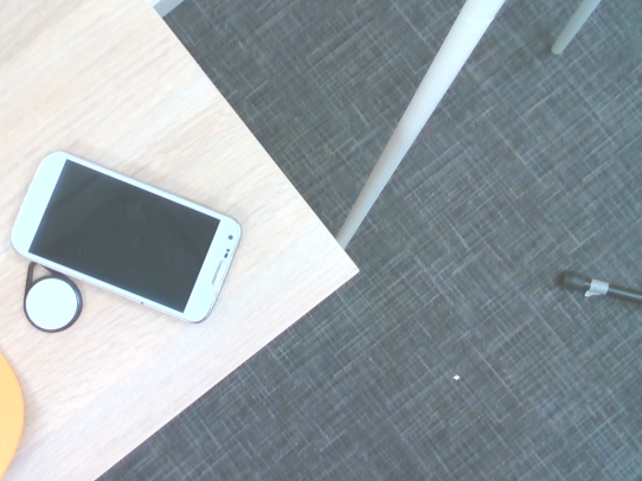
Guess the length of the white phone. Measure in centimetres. 12.7 centimeters
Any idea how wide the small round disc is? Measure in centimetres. 3.5 centimeters
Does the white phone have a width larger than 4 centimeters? yes
